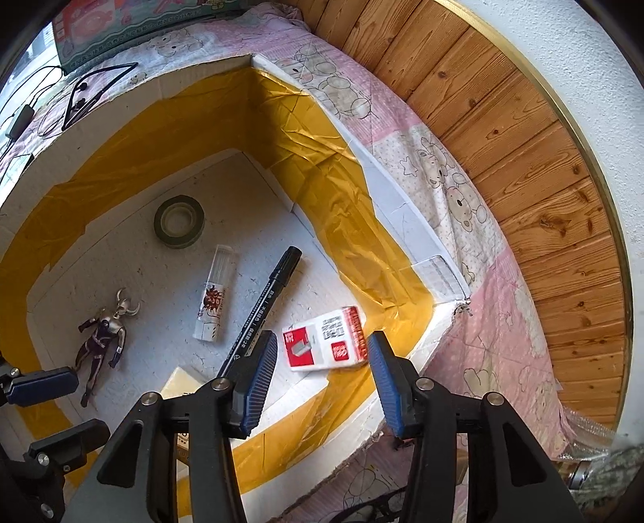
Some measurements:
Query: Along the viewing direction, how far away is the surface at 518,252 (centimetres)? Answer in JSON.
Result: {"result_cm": 34.3}
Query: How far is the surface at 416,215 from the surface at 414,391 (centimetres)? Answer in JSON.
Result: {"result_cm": 8.8}
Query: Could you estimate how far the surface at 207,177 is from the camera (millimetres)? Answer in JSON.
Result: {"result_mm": 208}
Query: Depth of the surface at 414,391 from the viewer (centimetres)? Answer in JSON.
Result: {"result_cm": 7.2}
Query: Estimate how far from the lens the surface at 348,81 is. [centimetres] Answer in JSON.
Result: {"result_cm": 30.8}
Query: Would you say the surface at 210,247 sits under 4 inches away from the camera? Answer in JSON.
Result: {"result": false}
